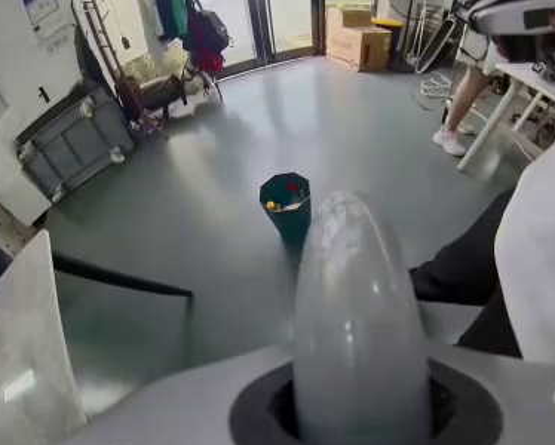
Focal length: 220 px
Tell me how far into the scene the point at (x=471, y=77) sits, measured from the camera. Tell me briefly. Roughly 0.89 m.
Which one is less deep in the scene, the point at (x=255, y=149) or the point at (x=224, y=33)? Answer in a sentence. That's the point at (x=255, y=149).
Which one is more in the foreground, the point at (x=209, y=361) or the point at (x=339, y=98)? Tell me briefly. the point at (x=209, y=361)
